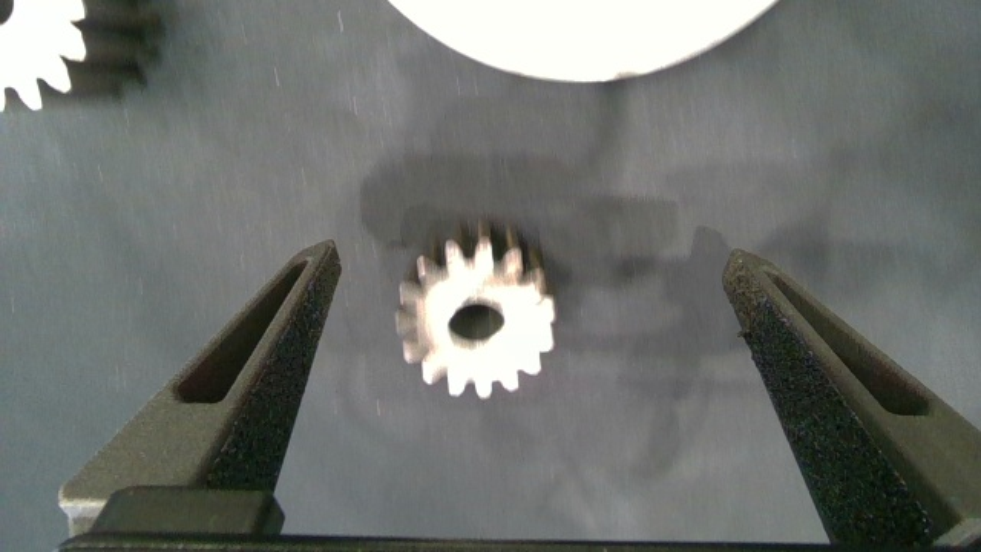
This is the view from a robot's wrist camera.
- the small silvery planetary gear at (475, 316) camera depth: 138 mm
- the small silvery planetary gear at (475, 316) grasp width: 39 mm
